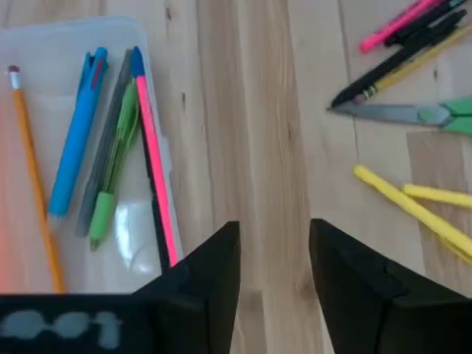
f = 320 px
### Which side edge of the image is the pink pen at x=390, y=30 not nearer to than the blue pen at x=95, y=63, left or right?
left

### To start with the rightmost of the two items in the image, which should the arm pick up, the orange pencil at x=13, y=69 or the blue pen at x=95, y=63?
the blue pen

### Does nudging the orange pencil at x=13, y=69 toward the left edge of the picture mean closing in on the thin pink pencil at x=137, y=58 sideways?
no

### Someone directly behind the camera, looking where it looks, wants to face the thin pink pencil at x=137, y=58. Should they turn left or right?
left

### To centre the pink pen at x=390, y=30, which direction would be productive to pan, right or left?
right

